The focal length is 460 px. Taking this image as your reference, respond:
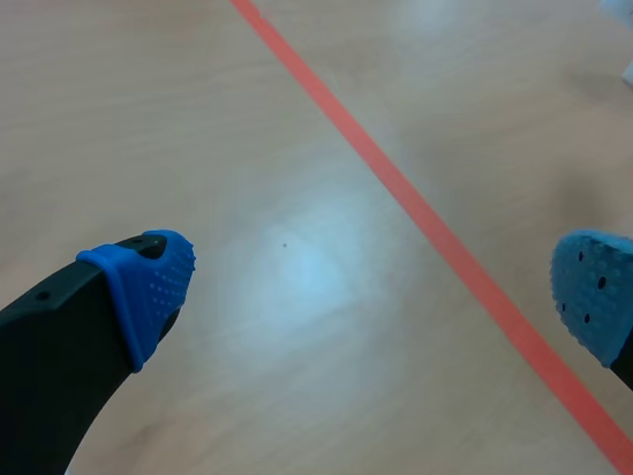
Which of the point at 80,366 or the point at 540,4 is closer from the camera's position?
the point at 80,366

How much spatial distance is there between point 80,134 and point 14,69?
0.294 feet

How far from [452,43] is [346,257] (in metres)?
0.28

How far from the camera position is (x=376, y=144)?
0.35 metres

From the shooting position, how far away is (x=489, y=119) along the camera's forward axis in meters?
0.38

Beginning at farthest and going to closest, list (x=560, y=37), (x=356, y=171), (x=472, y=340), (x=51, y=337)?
(x=560, y=37) > (x=356, y=171) > (x=472, y=340) > (x=51, y=337)

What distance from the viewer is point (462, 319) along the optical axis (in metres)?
0.27

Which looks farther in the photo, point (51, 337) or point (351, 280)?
point (351, 280)

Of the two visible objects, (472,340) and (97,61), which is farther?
(97,61)

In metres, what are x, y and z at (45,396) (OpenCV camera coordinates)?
(-0.042, 0.025, 0.073)

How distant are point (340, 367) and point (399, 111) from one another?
22.2 centimetres

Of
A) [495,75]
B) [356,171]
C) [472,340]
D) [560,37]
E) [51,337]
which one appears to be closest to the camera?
[51,337]

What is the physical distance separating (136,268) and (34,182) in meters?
0.25

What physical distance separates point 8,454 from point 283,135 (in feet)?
0.97

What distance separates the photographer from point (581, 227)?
1.056 ft

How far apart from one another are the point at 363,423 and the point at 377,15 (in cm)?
38.9

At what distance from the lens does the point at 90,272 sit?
0.273ft

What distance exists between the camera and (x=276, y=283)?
0.895 feet

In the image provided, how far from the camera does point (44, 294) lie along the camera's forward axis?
78 millimetres

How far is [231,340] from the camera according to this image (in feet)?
0.82

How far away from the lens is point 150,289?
0.10m

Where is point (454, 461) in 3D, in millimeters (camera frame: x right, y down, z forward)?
(70, 114, 227)

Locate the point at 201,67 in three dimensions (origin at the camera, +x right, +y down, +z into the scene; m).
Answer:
(-0.095, -0.141, 0.375)
